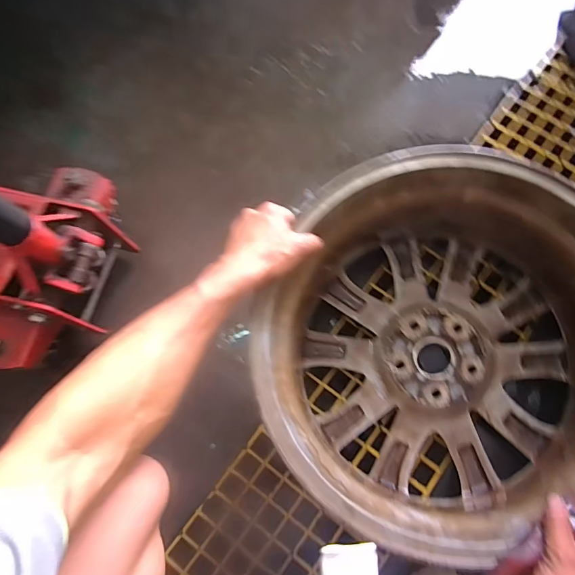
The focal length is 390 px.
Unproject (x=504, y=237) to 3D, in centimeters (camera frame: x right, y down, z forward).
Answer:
(34.6, -7.8, 58.4)

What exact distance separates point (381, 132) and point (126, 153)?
520 millimetres

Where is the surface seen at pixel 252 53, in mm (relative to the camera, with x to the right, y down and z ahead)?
(-54, -452, 857)

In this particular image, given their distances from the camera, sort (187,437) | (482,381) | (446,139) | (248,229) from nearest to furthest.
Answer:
(248,229) < (482,381) < (187,437) < (446,139)

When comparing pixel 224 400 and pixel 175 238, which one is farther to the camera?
pixel 175 238

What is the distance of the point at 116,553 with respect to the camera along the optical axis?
13.08 inches

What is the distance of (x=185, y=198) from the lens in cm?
80.9

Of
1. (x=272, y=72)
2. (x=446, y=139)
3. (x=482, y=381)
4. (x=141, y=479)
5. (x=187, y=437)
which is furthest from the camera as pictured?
(x=272, y=72)

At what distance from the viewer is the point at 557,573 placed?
0.935ft

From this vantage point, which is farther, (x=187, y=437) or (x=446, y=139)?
(x=446, y=139)

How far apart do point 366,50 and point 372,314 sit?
573mm

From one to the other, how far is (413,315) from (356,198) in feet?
0.65

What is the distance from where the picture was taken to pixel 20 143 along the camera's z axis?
0.88 metres

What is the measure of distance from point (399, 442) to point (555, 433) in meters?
0.22

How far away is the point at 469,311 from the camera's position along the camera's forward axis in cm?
58.1

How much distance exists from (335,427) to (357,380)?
0.297ft

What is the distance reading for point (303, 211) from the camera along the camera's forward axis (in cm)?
51.3

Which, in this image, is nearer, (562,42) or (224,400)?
(224,400)

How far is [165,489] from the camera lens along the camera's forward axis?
0.38m

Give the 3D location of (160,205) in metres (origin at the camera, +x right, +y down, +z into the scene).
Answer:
(-0.226, -0.145, 0.809)

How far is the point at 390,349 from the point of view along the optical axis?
22.86 inches

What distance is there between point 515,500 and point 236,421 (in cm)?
43.1

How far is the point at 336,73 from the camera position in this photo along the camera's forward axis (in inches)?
32.84
